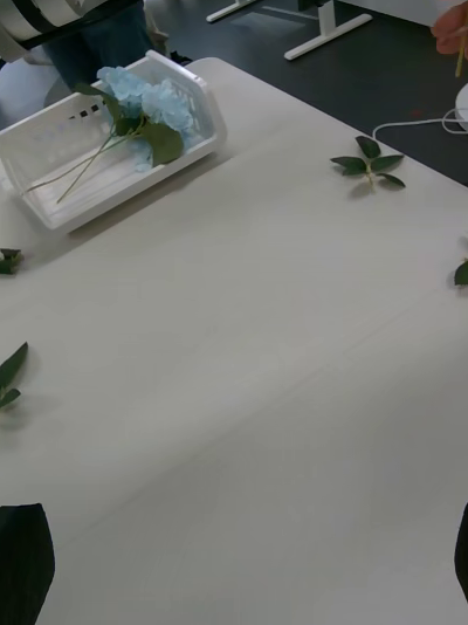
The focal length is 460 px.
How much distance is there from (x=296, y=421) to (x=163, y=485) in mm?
149

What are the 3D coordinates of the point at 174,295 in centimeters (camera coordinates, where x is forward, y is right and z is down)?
(63.2, -8.1, -2.4)

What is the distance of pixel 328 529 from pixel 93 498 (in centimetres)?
24.0

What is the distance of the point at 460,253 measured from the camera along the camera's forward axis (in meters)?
0.549

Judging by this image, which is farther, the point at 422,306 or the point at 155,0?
the point at 155,0

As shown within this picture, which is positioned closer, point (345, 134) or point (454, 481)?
point (454, 481)

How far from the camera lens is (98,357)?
0.599 metres

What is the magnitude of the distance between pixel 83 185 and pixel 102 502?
0.594m

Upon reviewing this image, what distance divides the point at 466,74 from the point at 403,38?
553 mm

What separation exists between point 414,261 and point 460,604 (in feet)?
1.167

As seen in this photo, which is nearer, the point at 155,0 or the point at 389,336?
the point at 389,336

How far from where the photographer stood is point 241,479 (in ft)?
1.495

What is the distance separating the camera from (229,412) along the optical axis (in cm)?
50.3

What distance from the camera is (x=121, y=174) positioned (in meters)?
0.851

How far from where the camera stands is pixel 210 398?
0.520 meters

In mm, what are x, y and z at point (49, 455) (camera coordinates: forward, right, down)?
(529, -208, 161)

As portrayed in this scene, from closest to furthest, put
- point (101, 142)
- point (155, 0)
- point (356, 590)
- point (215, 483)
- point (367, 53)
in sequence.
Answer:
point (356, 590), point (215, 483), point (101, 142), point (367, 53), point (155, 0)

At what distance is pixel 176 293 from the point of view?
63.4 centimetres

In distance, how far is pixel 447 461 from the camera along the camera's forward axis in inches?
16.36

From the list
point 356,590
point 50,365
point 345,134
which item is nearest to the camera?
point 356,590

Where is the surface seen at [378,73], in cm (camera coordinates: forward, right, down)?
(229.3, 74.7, -123.9)

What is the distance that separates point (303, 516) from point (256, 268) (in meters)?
0.319

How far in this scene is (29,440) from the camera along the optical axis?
1.798 feet
